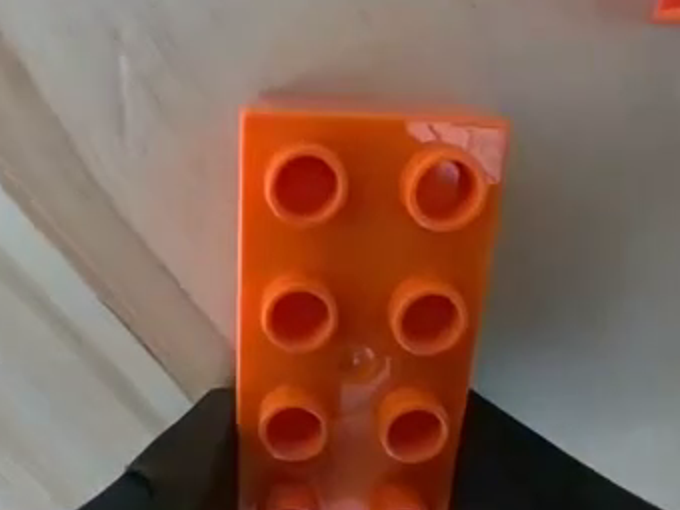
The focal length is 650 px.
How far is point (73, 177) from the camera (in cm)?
9.4
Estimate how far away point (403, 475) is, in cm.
8.8
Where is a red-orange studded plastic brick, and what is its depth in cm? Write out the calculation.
Location: (369, 187)
Opposite edges: (239, 326), (475, 338)
Apparent size = √((475 − 239)² + (338 − 326)²) = 236 px
True size ≈ 2.9 cm
Distance from the camera = focal length × true size ÷ apparent size = 650 × 2.9 ÷ 236 = 8.0 cm
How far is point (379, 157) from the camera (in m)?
0.073
